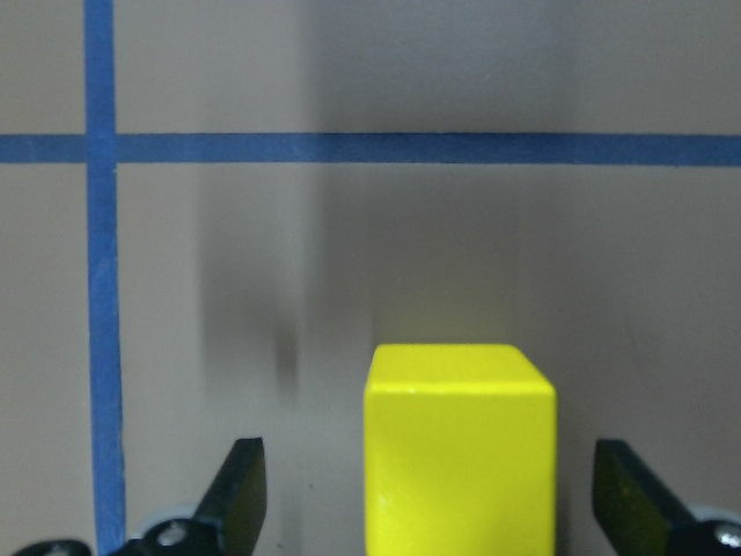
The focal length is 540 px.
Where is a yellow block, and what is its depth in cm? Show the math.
Position in the image: (461, 416)
Opposite edges: (365, 450), (555, 450)
Size in pixels = 555 - 365 = 190 px
True size ≈ 4.8 cm
Distance from the camera = focal length * true size / size in pixels = 540 * 4.8 / 190 = 13.6 cm
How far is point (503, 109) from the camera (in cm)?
17.6
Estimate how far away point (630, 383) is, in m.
0.185
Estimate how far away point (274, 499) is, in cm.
19.6
